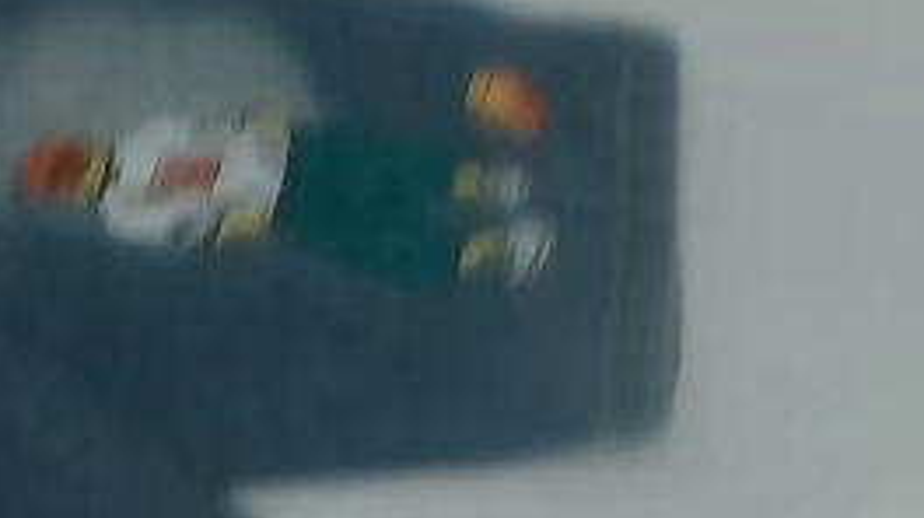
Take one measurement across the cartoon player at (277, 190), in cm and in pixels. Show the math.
Actual size ≈ 16.3 cm
Edge pixels: (31, 152), (554, 233)
Apparent size = sqrt((554 - 31)^2 + (233 - 152)^2) = 529 px
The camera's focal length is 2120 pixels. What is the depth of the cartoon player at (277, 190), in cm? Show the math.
Depth = focal length * actual size / apparent size = 2120 * 16.3 / 529 = 65.3 cm
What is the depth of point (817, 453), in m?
0.591
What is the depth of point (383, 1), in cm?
72.0
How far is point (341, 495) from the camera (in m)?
0.573
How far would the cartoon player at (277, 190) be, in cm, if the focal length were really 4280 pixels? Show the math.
Depth = focal length * actual size / apparent size = 4280 * 16.3 / 529 = 131.9 cm
